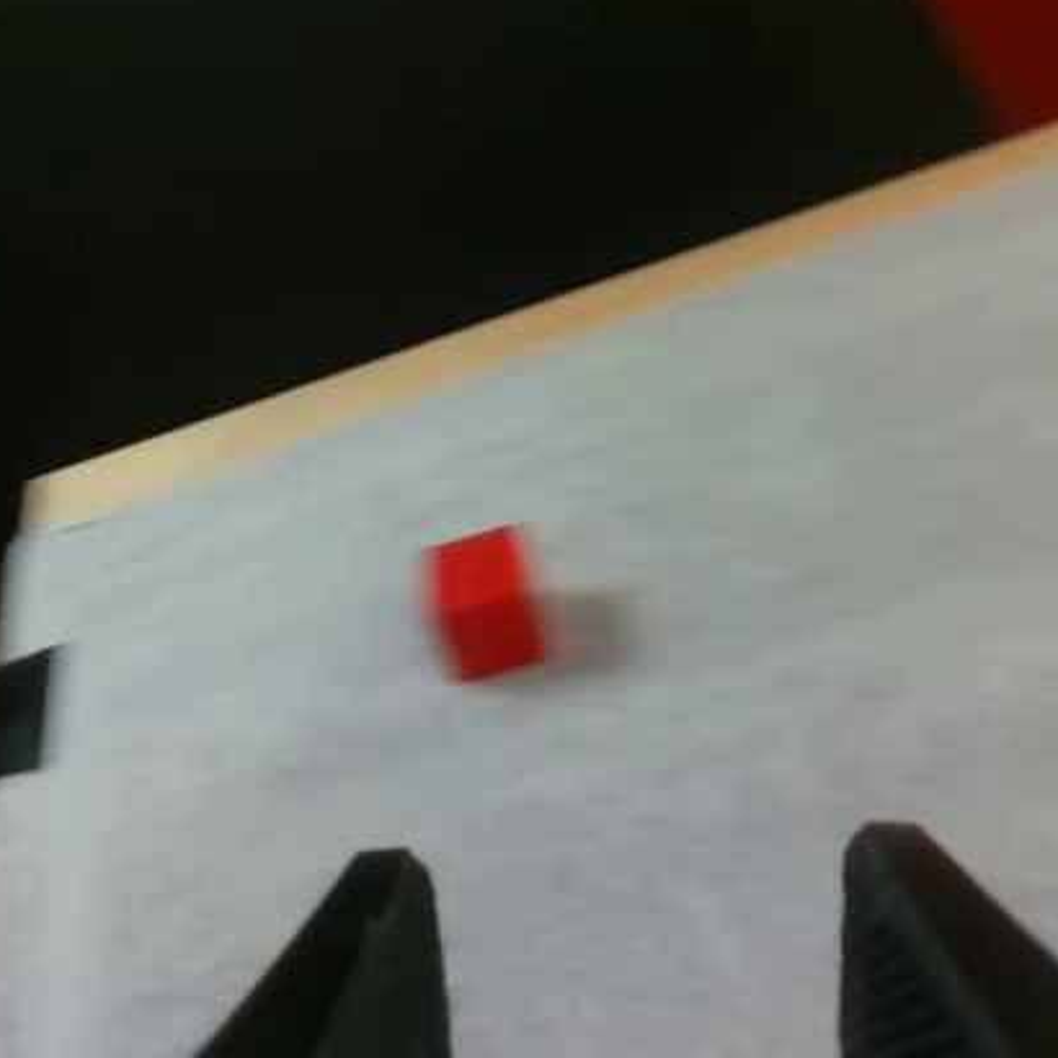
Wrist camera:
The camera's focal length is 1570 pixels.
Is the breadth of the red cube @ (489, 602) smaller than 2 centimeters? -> No.
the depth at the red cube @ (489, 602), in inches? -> 22.8
